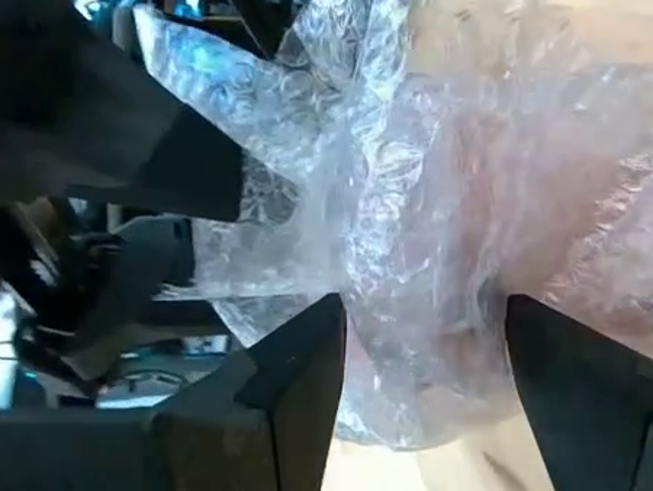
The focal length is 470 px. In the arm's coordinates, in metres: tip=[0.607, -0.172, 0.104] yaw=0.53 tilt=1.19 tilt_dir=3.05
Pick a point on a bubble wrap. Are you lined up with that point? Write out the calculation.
Bubble wrap: at (608, 207)
Going straight down, the gripper lands at: (491, 318)
Offset right in the image ≈ 0.004 m
Offset up in the image ≈ 0.032 m
Image right, in the arm's axes = (cos(yaw), sin(yaw)) = (cos(0.53), sin(0.53)) = (0.863, 0.506)
Image up, in the arm's axes = (-sin(yaw), cos(yaw)) = (-0.506, 0.863)
Move = offset right × image right + offset up × image up = 0.004 × (0.863, 0.506) + 0.032 × (-0.506, 0.863) = (-0.013, 0.030) m
Target = tip + move = (0.607, -0.172) + (-0.013, 0.030) = (0.594, -0.142) m
Distance to move = √((-0.013)² + 0.030²) = 0.033 m
Lined up (within 0.02 m)? 0.033 ≥ 0.02, so no
